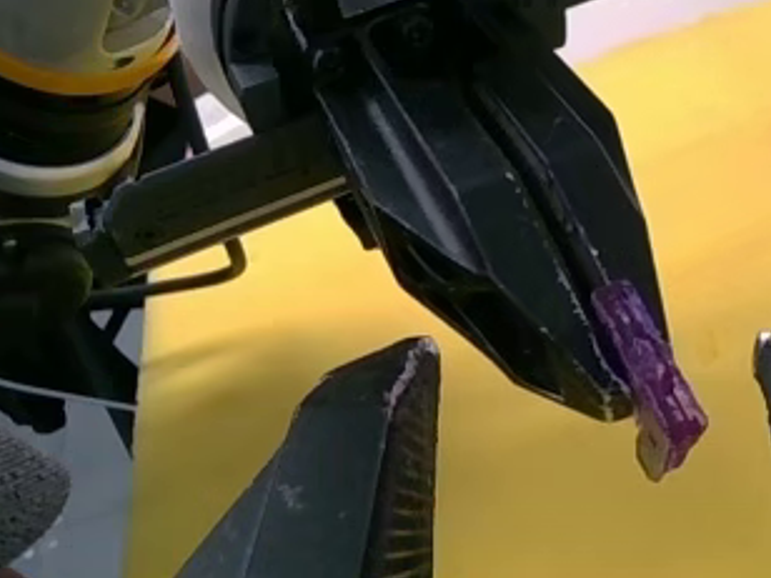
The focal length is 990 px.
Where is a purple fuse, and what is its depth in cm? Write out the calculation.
Position in the image: (672, 419)
Endpoints: (625, 282), (680, 464)
Apparent span = sqrt((680 - 625)^2 + (464 - 282)^2) = 190 px
Real span: about 1.9 cm
Depth = focal length * real span / apparent span = 990 * 1.9 / 190 = 9.9 cm
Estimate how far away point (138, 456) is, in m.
0.39
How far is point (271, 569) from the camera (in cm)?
6.4
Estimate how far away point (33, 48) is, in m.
0.24
